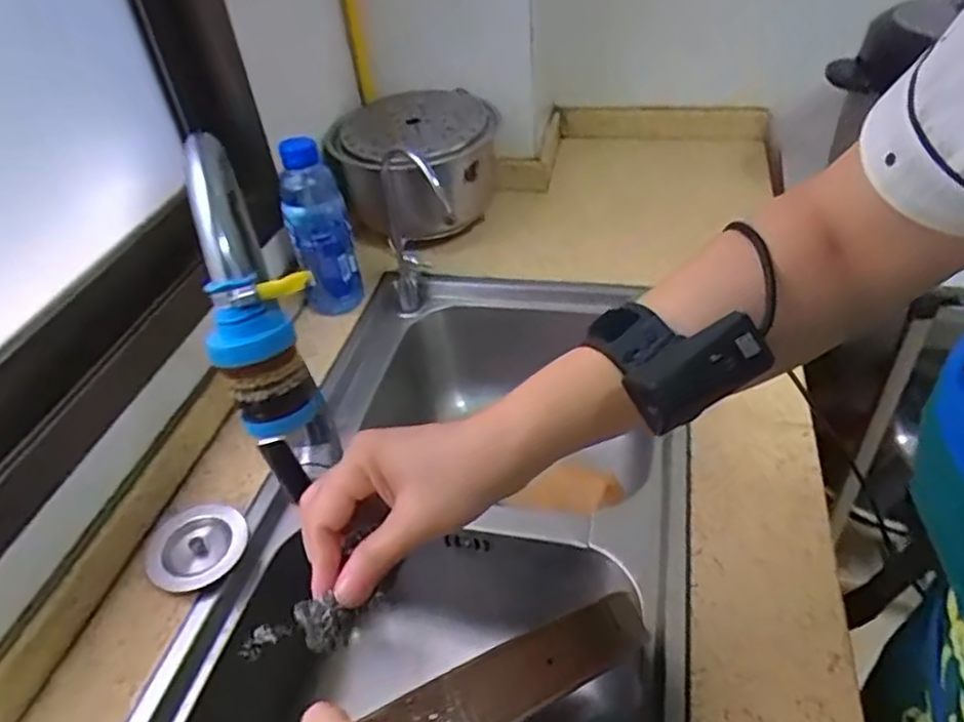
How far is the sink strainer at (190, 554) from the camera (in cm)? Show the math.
Edge pixels: (146, 548), (246, 547)
True size ≈ 8.9 cm
Apparent size = sqrt((246 - 146)^2 + (548 - 547)^2) = 100 px
Focal length ≈ 690 px
Distance from the camera = focal length * true size / apparent size = 690 * 8.9 / 100 = 61.4 cm
